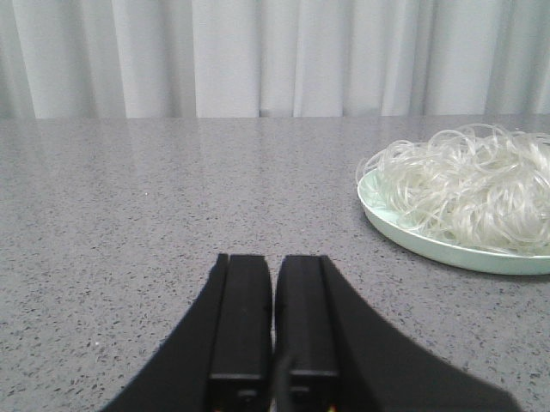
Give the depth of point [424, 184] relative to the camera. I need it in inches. 12.5 in.
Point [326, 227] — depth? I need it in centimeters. 33.7 cm.
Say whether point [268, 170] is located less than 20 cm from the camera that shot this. No.
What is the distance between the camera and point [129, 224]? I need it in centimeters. 34.7 cm.
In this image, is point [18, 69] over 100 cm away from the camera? No.
